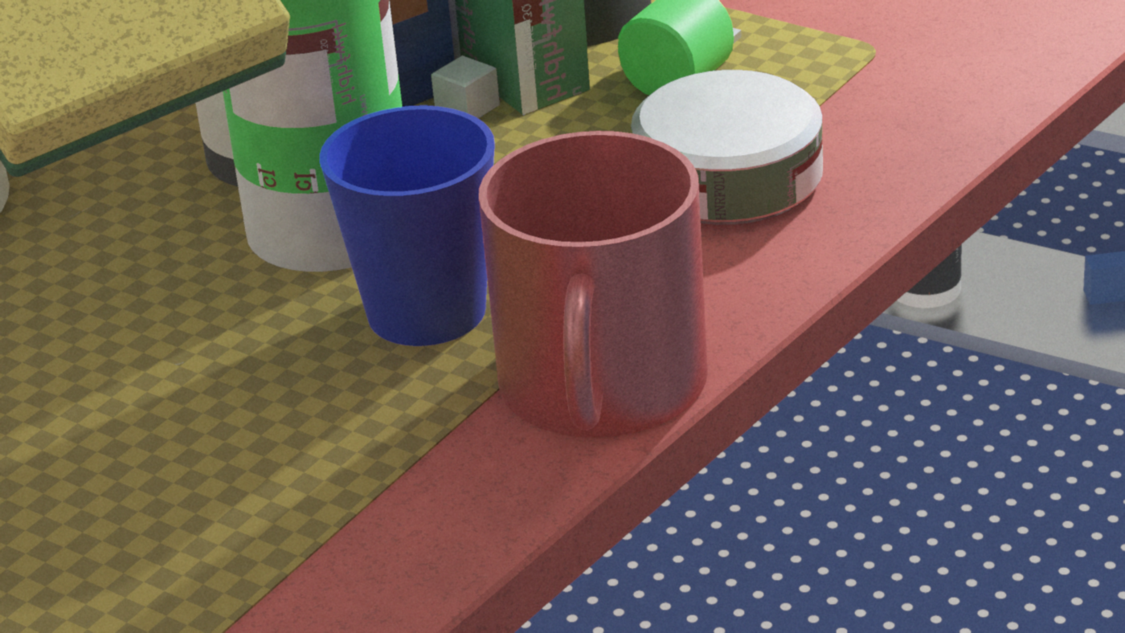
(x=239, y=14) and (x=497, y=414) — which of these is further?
(x=497, y=414)

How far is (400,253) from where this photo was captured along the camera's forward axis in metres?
1.05

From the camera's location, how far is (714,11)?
4.056 ft

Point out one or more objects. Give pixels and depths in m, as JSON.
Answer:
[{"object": "mug", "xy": [597, 300], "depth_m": 0.989}, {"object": "charger", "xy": [675, 42], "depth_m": 1.218}]

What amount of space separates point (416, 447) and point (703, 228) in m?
0.19

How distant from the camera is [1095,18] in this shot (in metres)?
1.28

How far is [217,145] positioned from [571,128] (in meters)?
0.17

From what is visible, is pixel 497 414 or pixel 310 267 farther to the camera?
pixel 310 267

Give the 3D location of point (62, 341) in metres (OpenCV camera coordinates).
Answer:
(-0.213, 0.011, 1.109)

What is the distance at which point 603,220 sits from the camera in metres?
1.07

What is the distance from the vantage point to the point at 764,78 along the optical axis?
1.18 metres

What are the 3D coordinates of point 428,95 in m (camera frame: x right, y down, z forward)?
(-0.065, -0.107, 1.258)

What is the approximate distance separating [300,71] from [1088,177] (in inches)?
69.74

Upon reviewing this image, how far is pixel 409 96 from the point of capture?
49.28 inches

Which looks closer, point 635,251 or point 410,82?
point 635,251

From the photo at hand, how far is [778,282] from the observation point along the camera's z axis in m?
1.11

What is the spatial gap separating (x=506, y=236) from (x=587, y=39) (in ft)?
1.06

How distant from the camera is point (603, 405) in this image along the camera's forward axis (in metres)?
1.02
